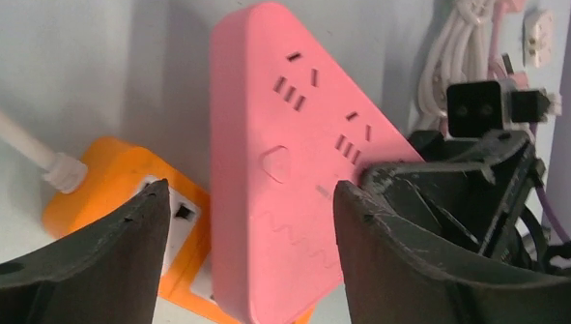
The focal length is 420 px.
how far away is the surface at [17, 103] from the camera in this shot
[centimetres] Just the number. 15.2
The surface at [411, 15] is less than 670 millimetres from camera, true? Yep
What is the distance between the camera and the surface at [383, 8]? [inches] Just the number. 12.1
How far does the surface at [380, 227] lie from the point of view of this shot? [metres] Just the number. 0.102
